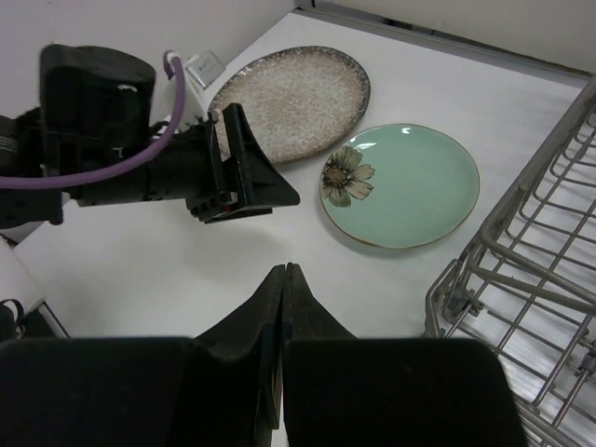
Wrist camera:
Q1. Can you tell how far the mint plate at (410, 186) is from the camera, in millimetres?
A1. 474 mm

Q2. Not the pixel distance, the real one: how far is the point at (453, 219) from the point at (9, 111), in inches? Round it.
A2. 25 in

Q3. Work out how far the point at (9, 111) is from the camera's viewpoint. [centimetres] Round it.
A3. 54 cm

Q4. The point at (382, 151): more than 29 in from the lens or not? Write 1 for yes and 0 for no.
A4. 0

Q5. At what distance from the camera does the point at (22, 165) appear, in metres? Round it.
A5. 0.25 m

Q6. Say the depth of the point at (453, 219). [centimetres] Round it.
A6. 43 cm

